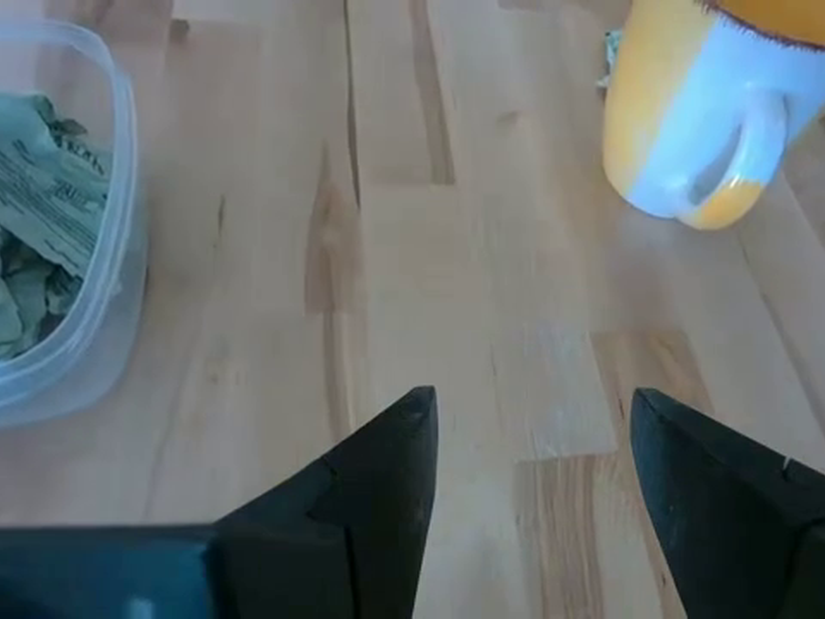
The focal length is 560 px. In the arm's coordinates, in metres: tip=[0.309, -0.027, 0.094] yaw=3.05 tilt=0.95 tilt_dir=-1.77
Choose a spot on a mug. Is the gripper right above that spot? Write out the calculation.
Mug: at (734, 67)
Where the gripper would land: (477, 524)
Error right in the image ≈ 0.070 m
Error up in the image ≈ 0.123 m
Image right, in the arm's axes = (cos(yaw), sin(yaw)) = (cos(3.05), sin(3.05)) = (-0.996, 0.091)
Image up, in the arm's axes = (-sin(yaw), cos(yaw)) = (-0.091, -0.996)
Move = error right × image right + error up × image up = 0.070 × (-0.996, 0.091) + 0.123 × (-0.091, -0.996) = (-0.081, -0.116) m
Target = tip + move = (0.309, -0.027) + (-0.081, -0.116) = (0.228, -0.143) m
Length of the move = √((-0.081)² + (-0.116)²) = 0.141 m
Lined up (within 0.02 m)? 0.141 ≥ 0.02, so no
